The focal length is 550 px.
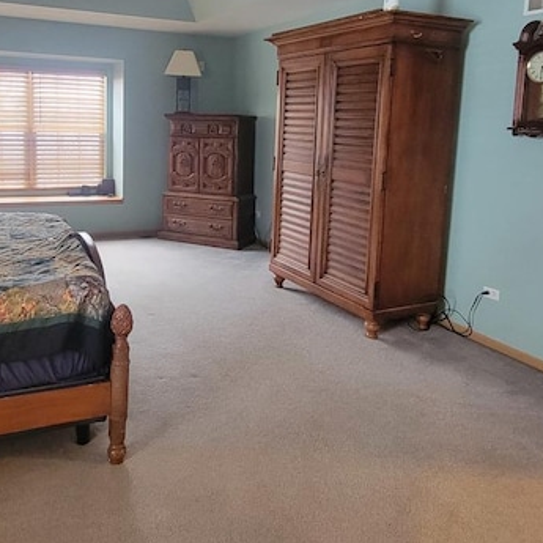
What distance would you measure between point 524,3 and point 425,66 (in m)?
0.63

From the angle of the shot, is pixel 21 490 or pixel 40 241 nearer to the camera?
pixel 21 490

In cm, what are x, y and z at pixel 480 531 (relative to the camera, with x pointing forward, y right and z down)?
(215, 70, 86)

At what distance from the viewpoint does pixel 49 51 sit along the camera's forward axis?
537 cm

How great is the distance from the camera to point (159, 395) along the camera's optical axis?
284cm

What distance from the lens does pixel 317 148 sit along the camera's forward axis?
401 cm

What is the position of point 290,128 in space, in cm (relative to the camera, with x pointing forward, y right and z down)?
(431, 15, -115)

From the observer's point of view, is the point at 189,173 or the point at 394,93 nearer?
the point at 394,93

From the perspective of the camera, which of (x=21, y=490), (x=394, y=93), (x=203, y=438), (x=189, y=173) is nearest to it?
(x=21, y=490)

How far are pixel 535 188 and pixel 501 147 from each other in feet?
1.11

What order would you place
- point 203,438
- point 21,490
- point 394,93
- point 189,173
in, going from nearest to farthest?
1. point 21,490
2. point 203,438
3. point 394,93
4. point 189,173

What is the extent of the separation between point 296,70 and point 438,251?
1664 millimetres

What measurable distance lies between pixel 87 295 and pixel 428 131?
2490 millimetres

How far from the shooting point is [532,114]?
3272mm

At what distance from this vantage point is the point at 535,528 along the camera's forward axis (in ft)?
7.21

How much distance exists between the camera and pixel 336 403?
2911 millimetres

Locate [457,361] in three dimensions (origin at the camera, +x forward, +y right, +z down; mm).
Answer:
(3517, 1068, 494)

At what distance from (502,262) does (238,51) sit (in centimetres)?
413

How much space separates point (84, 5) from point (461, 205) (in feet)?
12.3

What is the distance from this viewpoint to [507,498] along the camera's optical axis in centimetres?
234

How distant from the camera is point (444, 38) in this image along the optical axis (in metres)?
3.49

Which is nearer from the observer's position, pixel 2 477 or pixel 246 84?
pixel 2 477

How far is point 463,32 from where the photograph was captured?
140 inches
